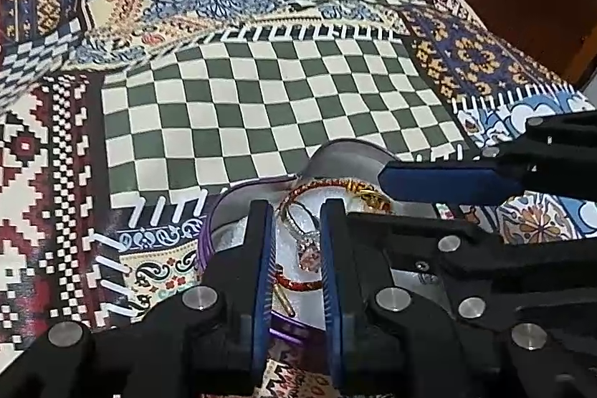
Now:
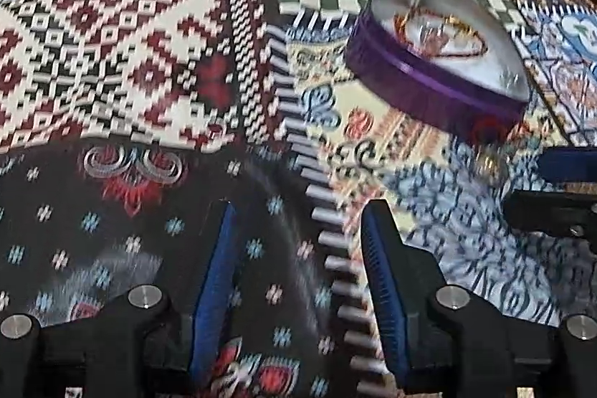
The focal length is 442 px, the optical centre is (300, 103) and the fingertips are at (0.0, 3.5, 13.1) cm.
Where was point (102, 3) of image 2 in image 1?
out of view
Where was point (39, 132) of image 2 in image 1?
out of view
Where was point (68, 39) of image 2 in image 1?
out of view
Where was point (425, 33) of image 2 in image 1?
[300, 245]
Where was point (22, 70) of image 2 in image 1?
out of view
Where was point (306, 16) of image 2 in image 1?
[147, 208]
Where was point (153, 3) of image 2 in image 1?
out of view
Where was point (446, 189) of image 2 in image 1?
out of view
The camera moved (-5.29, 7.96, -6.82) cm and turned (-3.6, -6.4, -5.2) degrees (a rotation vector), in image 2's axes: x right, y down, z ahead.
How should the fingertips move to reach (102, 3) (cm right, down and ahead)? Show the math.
Match in image 1: out of view, so can't triangulate
Estimated depth ≈ 22.4 cm
Right of the camera ≈ -11.1 cm
Down from the camera ≈ -5.6 cm
Offset = (right, down, depth) - fingertips = (-11.1, -5.6, 22.4) - (0.0, 3.5, 13.1) = (-11.1, -9.1, 9.3) cm
Would closing now pinch that exact spot? no
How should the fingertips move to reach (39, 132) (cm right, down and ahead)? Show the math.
Match in image 1: out of view, so can't triangulate
Estimated depth ≈ 17.6 cm
Right of the camera ≈ -12.0 cm
Down from the camera ≈ 1.3 cm
Offset = (right, down, depth) - fingertips = (-12.0, 1.3, 17.6) - (0.0, 3.5, 13.1) = (-12.0, -2.2, 4.5) cm
Would closing now pinch that exact spot? no
